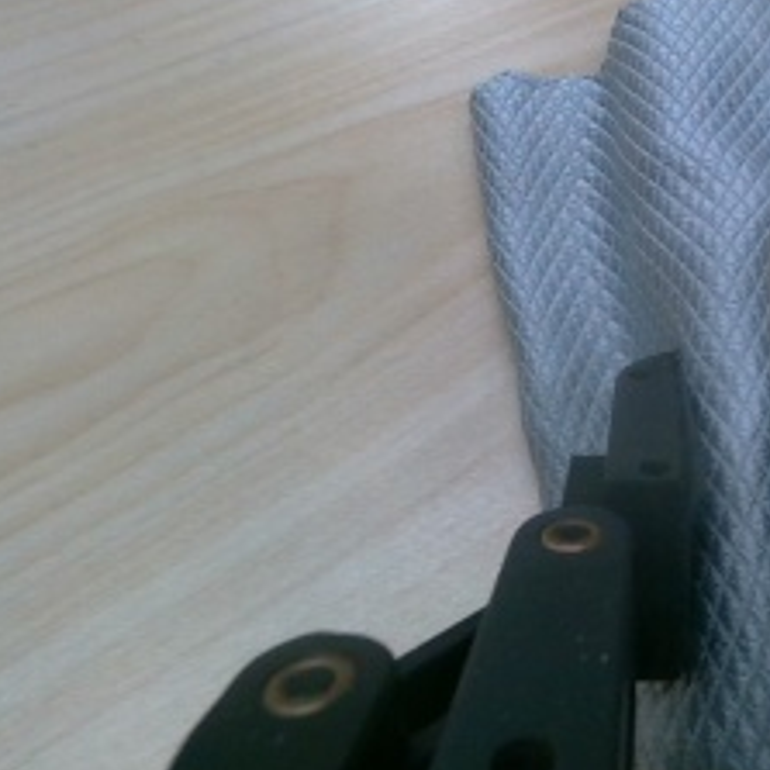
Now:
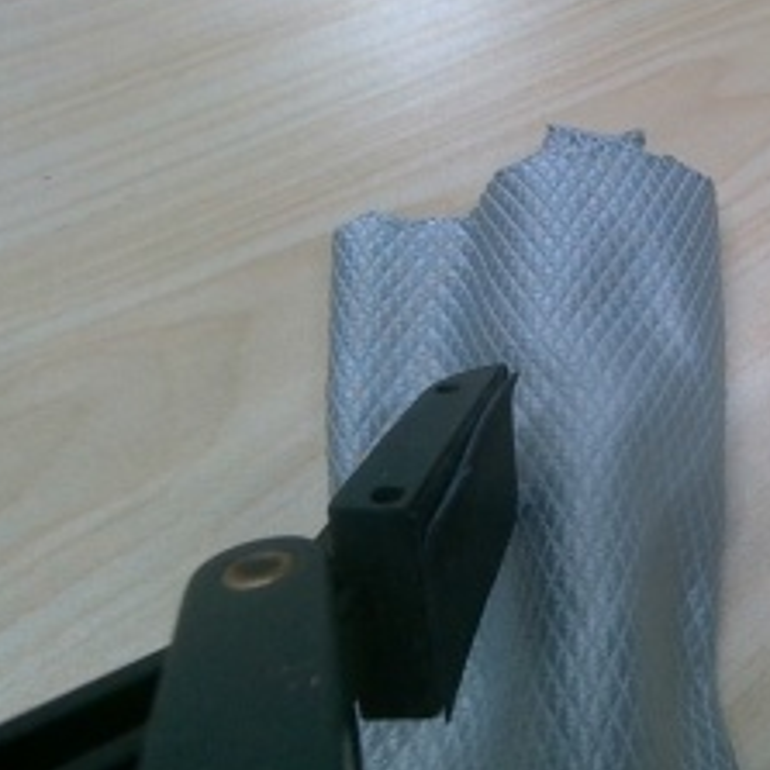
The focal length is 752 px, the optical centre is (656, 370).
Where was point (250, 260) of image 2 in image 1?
[347, 125]
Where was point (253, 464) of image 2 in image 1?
[364, 319]
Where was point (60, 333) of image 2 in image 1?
[163, 190]
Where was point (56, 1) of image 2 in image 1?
out of view
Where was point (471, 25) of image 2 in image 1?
out of view
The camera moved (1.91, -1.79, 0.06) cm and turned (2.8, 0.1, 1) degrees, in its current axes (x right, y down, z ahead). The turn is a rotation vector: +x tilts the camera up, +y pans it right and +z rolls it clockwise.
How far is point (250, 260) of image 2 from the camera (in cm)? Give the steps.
Match in image 1: (347, 125)
Lens distortion: small
With the camera's turn undone = (347, 125) rotated by (-2.8, -0.1, -1) degrees = (346, 170)
Disparity in x = 346 - 250 = 96 px
Pixels from centre = 346 - 656 = -310 px
Depth = (focal length * move right - pixels from centre * move ahead) / disparity = (752 * 1.91 - (-310) * 0.06) / 96 = (1436.32 - (-18.6)) / 96 = 1454.92 / 96 = 15.2 cm
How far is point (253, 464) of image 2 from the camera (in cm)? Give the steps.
Match in image 1: (364, 319)
Lens distortion: small
With the camera's turn undone = (364, 319) rotated by (-2.8, -0.1, -1) degrees = (363, 361)
Disparity in x = 363 - 253 = 110 px
Pixels from centre = 363 - 656 = -293 px
Depth = (focal length * move right - pixels from centre * move ahead) / disparity = (752 * 1.91 - (-293) * 0.06) / 110 = (1436.32 - (-17.58)) / 110 = 1453.9 / 110 = 13.2 cm
